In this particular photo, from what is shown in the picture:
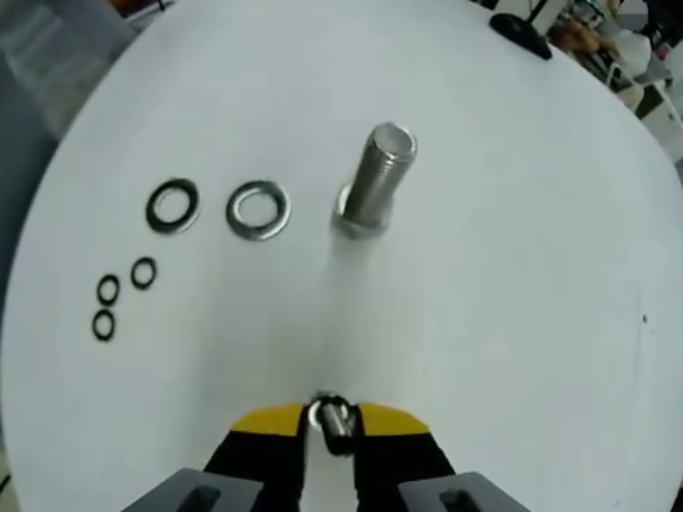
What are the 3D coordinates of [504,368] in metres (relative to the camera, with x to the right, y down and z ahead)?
(0.100, 0.065, 0.151)

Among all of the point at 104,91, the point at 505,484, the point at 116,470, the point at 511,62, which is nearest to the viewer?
the point at 116,470

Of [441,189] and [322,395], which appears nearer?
[322,395]

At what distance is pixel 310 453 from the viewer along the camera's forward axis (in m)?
0.123

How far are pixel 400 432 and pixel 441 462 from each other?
19 millimetres

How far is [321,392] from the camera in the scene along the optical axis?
0.134 metres

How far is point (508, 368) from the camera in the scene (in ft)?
0.496

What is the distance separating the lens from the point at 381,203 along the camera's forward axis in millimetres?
132

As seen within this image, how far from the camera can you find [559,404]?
15.0 centimetres

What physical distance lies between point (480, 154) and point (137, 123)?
0.252 metres

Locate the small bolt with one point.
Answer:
(333,418)

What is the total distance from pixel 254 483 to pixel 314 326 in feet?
0.294

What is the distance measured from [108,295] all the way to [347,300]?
136 millimetres

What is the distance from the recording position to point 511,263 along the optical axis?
171 mm

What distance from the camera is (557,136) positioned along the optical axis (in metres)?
0.227

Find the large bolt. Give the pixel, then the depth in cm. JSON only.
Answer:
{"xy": [374, 179], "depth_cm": 11.6}

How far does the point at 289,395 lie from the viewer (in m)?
0.131

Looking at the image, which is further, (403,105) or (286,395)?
(403,105)

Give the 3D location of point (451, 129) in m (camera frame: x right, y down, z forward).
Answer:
(0.082, -0.094, 0.196)
